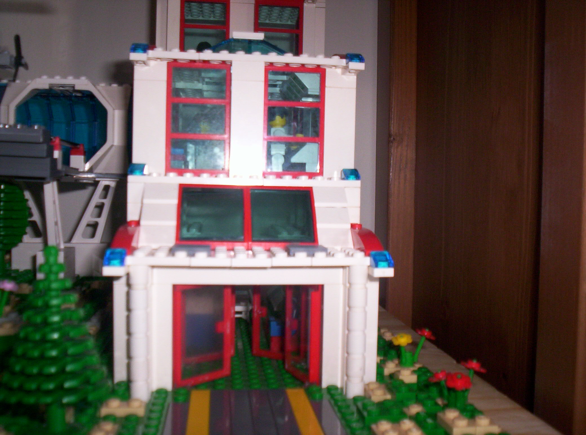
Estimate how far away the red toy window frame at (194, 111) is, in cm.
31.7
